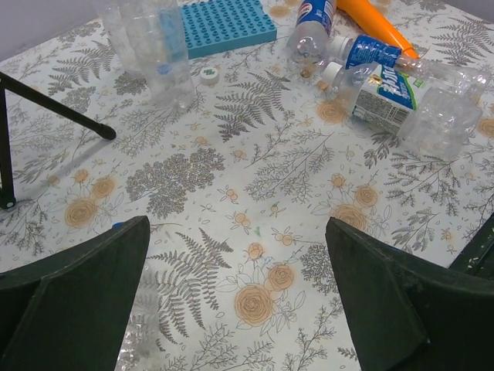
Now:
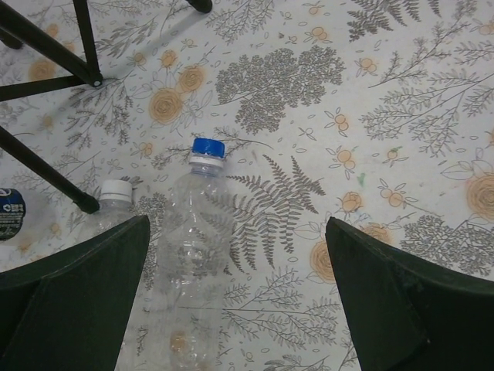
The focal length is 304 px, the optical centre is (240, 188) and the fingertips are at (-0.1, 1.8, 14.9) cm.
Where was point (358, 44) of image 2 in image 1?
[229, 143]
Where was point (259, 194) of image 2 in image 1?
[178, 265]
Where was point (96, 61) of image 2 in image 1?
[12, 186]
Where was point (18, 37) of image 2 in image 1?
out of view
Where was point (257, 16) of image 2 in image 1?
[152, 136]
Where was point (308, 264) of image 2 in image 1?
[234, 315]
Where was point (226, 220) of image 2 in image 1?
[151, 297]
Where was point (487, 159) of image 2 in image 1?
[336, 197]
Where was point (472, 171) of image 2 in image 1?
[329, 206]
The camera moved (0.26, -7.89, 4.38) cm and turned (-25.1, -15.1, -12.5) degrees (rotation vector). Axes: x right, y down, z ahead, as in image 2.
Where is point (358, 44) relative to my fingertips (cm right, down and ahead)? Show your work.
Same point in image 1: (229, 143)
Lens distortion: small
With the camera's turn undone = (229, 143) rotated by (25.1, 15.1, 12.5) degrees = (346, -9)
Disparity in y = -9 - 44 = -53 px
Pixels from centre = -9 - 188 = -197 px
Depth = (focal length · move down - pixels from centre · move ahead) / disparity = (304 · (-7.89) - (-197) · 4.38) / (-53) = (-2398.56 - (-862.86)) / (-53) = -1535.7 / (-53) = 29.0 cm
Right of the camera ≈ 11.4 cm
Down from the camera ≈ -13.9 cm
Offset = (right, down, depth) - fingertips = (11.4, -13.9, 29.0) - (-0.1, 1.8, 14.9) = (11.5, -15.7, 14.1) cm
Between the fingers? no
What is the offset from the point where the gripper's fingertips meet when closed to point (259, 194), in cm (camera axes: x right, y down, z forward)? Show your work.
Same point in image 1: (178, 265)
Lens distortion: small
With the camera's turn undone = (178, 265) rotated by (25.1, 15.1, 12.5) degrees = (260, 123)
Disparity in y = 123 - 194 = -71 px
Pixels from centre = 123 - 188 = -65 px
Depth = (focal length · move down - pixels from centre · move ahead) / disparity = (304 · (-7.89) - (-65) · 4.38) / (-71) = (-2398.56 - (-284.7)) / (-71) = -2113.86 / (-71) = 29.8 cm
Right of the camera = (x - centre x) · depth / focal length = (259 - 240) · 29.8 / 304 = 1.9 cm
Down from the camera = (y - centre y) · depth / focal length = (194 - 188) · 29.8 / 304 = 0.6 cm
Offset = (right, down, depth) - fingertips = (1.9, 0.6, 29.8) - (-0.1, 1.8, 14.9) = (2.0, -1.2, 14.9) cm
Between the fingers? no
